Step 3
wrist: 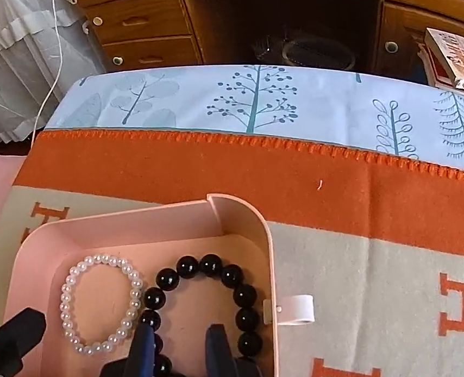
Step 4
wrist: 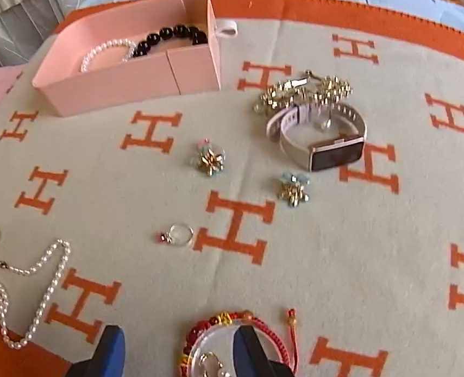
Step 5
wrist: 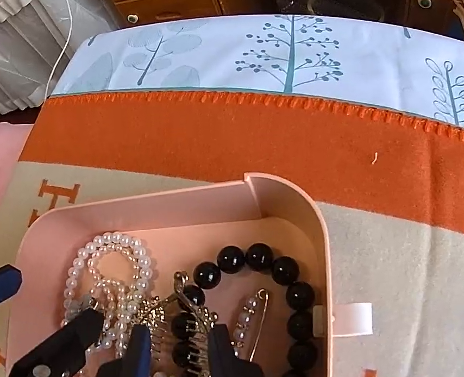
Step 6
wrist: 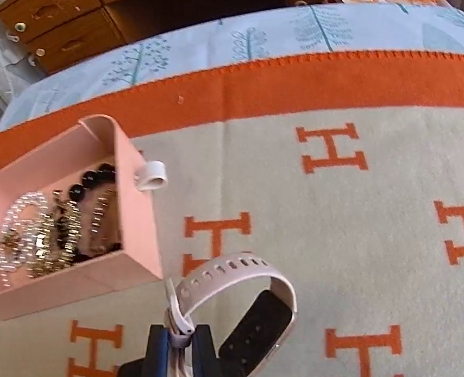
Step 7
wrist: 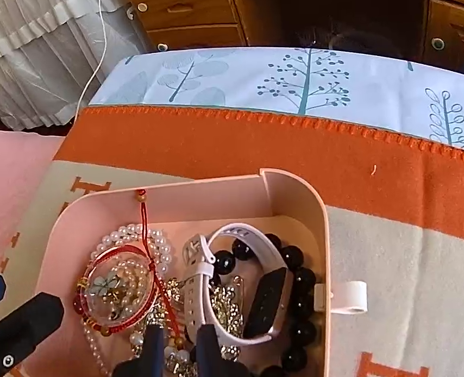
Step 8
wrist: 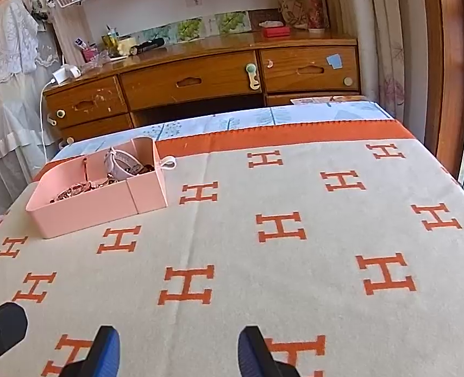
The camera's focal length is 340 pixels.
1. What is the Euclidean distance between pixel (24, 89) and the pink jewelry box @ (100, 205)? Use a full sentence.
Between pixel (24, 89) and the pink jewelry box @ (100, 205), the distance is 117.3cm.
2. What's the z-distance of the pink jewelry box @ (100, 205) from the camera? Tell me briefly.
The scene depth at the pink jewelry box @ (100, 205) is 37.0cm.
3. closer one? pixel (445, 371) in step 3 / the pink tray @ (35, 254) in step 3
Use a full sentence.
For pixel (445, 371) in step 3 versus the pink tray @ (35, 254) in step 3, closer to the camera is pixel (445, 371) in step 3.
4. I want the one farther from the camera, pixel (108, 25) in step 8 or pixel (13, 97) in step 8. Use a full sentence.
Of the pair pixel (108, 25) in step 8 and pixel (13, 97) in step 8, the one farther out is pixel (108, 25) in step 8.
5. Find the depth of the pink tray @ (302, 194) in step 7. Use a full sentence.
The image puts the pink tray @ (302, 194) in step 7 at a depth of 18.3cm.
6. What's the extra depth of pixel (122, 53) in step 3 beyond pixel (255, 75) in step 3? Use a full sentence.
With pixel (255, 75) in step 3 set to zero depth, pixel (122, 53) in step 3 sits at 67.1cm.
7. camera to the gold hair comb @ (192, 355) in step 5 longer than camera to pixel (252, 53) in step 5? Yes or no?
No
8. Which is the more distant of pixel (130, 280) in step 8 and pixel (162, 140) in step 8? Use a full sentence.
Looking at pixel (130, 280) in step 8 and pixel (162, 140) in step 8, the one further back is pixel (162, 140) in step 8.
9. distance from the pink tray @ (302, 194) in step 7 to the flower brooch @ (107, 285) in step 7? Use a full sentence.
The real-world distance between the pink tray @ (302, 194) in step 7 and the flower brooch @ (107, 285) in step 7 is approximately 13.8cm.
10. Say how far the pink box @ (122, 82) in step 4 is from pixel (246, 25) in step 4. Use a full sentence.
The vector from the pink box @ (122, 82) in step 4 to pixel (246, 25) in step 4 has a length of 16.1cm.
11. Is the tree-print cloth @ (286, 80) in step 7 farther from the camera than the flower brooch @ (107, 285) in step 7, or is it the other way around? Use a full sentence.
From the camera's viewpoint, the farther of the tree-print cloth @ (286, 80) in step 7 and the flower brooch @ (107, 285) in step 7 is the tree-print cloth.
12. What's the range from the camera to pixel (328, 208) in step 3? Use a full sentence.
The image puts pixel (328, 208) in step 3 at a depth of 23.5cm.
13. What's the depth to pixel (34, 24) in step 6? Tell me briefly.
Pixel (34, 24) in step 6 sits 83.4cm from the camera.
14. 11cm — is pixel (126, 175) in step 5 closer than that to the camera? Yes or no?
No
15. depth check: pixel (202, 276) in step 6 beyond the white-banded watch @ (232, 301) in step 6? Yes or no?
No
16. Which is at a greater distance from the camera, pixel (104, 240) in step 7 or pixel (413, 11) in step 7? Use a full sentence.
For pixel (104, 240) in step 7 versus pixel (413, 11) in step 7, the deeper object is pixel (413, 11) in step 7.
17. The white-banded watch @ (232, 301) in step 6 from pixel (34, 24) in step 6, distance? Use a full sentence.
The vector from the white-banded watch @ (232, 301) in step 6 to pixel (34, 24) in step 6 has a length of 107.3cm.
